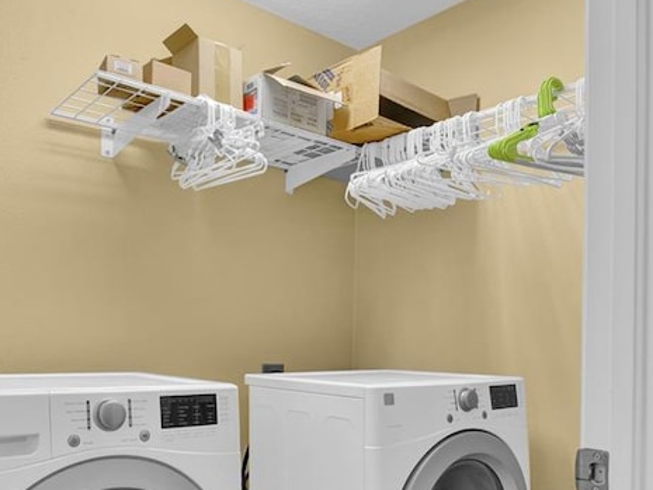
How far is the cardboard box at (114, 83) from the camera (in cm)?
190.1
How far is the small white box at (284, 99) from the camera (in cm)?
217.2
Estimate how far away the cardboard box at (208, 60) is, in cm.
211.5
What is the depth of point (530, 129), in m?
1.800
